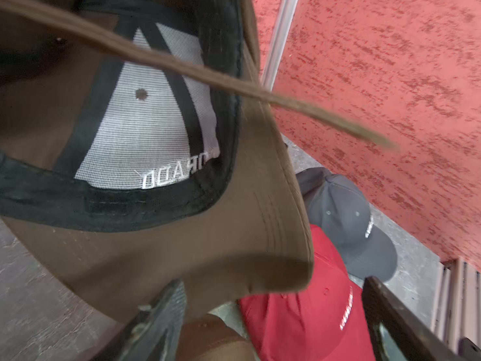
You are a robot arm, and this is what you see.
Forward gap along the gripper's pointing direction between gripper tips and the cap at column 335, row 201?
A) 269 mm B) 509 mm
Answer: A
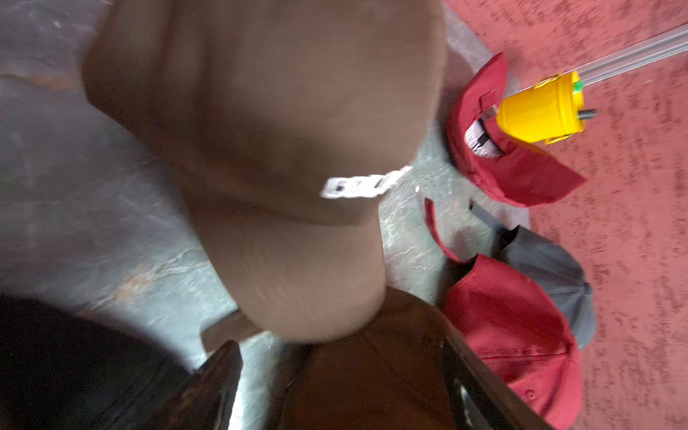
Forward gap along the gripper's pointing direction between gripper tips and the red cap at column 521, row 178?
A) 499 mm B) 938 mm C) 1765 mm D) 265 mm
Answer: D
